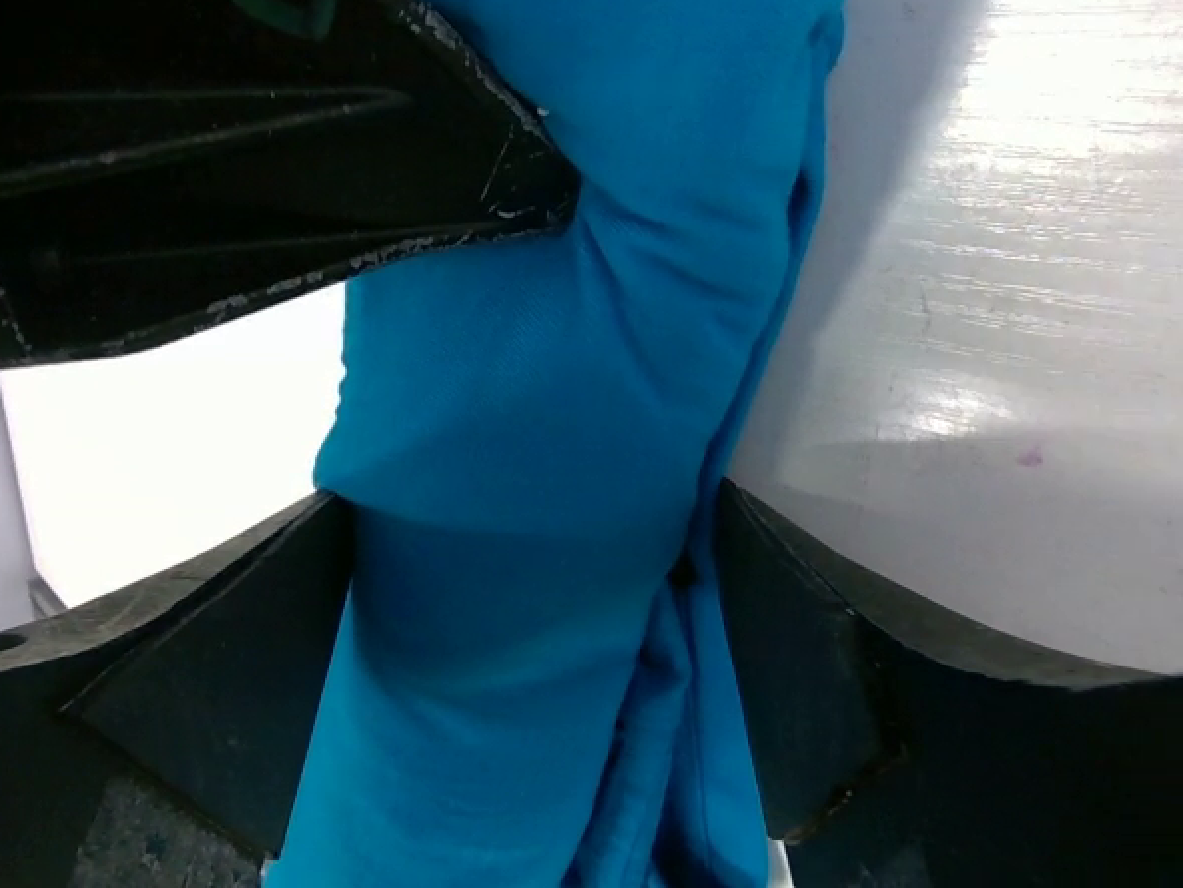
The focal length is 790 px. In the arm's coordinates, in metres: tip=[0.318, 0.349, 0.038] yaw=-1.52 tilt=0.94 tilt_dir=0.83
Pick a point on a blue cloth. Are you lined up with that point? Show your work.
Blue cloth: pixel (545, 531)
Where the gripper would land if lowered vertically: (532, 502)
Gap right in the picture ≈ 0.015 m
Gap up in the picture ≈ 0.002 m
Picture right, in the arm's axes = (cos(yaw), sin(yaw)) = (cos(-1.52), sin(-1.52)) = (0.051, -0.999)
Picture up, in the arm's axes = (-sin(yaw), cos(yaw)) = (0.999, 0.051)
Move = gap right · picture right + gap up · picture up = 0.015 · (0.051, -0.999) + 0.002 · (0.999, 0.051) = (0.003, -0.015) m
Goal = tip + move = (0.318, 0.349) + (0.003, -0.015) = (0.321, 0.334) m
Length of the move = √(0.003² + (-0.015)²) = 0.015 m
Lined up (within 0.02 m)? 0.015 < 0.02, so yes
